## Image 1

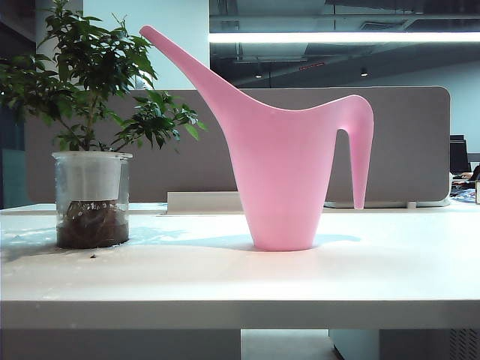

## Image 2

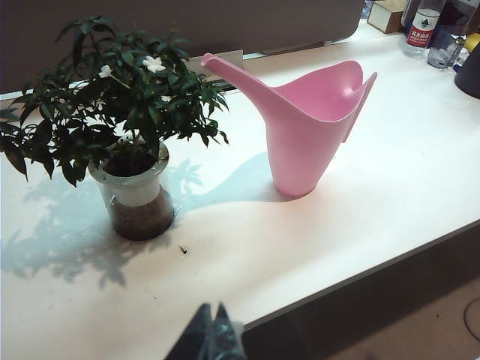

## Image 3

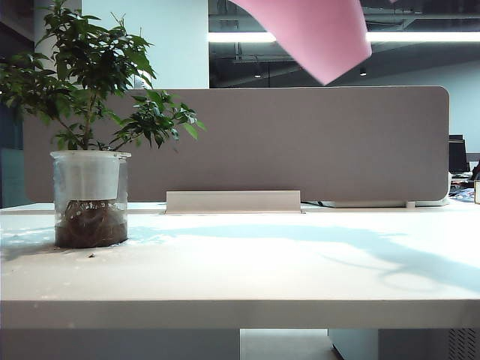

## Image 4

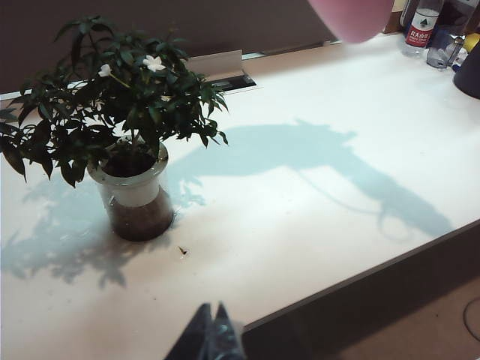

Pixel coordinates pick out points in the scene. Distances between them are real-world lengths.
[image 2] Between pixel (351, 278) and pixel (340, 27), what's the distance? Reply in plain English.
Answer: Close to 83.4 cm.
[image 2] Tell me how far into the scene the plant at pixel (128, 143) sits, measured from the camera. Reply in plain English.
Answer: It's 49.0 cm away.
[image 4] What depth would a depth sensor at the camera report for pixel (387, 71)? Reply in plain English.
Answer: Roughly 101.5 cm.
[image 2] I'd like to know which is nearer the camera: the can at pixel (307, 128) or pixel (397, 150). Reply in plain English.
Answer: The can at pixel (307, 128), by the look of it.
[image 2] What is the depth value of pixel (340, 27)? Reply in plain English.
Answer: It's 106.7 cm away.
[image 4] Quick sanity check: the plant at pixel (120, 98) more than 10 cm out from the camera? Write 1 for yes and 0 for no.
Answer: 1
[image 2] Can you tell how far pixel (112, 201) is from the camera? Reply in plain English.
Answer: 51.4 cm, roughly.
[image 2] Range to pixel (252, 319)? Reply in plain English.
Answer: Around 47.4 cm.
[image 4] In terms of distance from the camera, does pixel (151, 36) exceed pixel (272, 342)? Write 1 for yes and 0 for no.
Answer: 0
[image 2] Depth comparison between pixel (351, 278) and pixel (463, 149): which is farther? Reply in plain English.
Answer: That's pixel (463, 149).
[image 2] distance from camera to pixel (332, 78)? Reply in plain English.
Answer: Pixel (332, 78) sits about 58.1 cm away.
